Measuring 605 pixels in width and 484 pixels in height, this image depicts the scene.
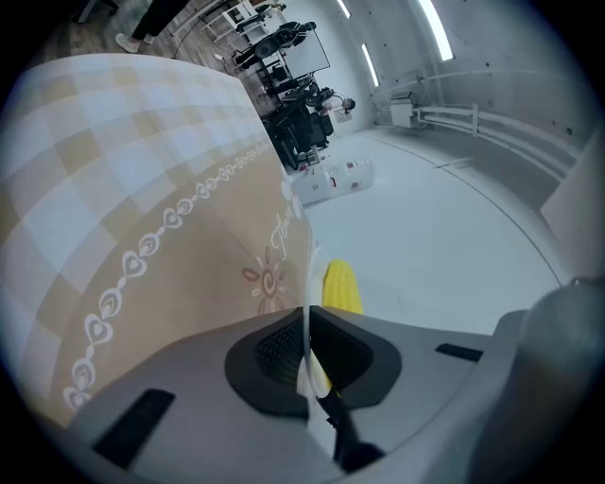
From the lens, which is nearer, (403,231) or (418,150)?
(403,231)

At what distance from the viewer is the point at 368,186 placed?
135.4 centimetres

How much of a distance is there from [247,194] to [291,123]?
2016 millimetres

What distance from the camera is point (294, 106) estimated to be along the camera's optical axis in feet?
2.814

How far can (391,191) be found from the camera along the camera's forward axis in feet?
3.793

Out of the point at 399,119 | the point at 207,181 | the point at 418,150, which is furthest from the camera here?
the point at 399,119

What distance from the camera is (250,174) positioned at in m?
0.236

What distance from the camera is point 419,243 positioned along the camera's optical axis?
0.710 meters

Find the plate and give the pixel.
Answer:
(308,283)

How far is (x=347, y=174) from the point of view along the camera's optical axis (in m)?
1.310

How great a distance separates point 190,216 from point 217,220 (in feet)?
0.115

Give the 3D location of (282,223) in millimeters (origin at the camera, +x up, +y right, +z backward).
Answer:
(31, -49, -315)

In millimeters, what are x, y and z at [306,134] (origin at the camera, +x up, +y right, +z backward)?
(1567, 41, -1898)

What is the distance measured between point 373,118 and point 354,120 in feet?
2.269

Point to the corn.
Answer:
(341, 285)

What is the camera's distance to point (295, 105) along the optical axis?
0.854 metres

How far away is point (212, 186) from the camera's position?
0.149 metres

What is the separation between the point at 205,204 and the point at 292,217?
0.856 ft

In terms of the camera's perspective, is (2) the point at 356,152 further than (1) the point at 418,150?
Yes
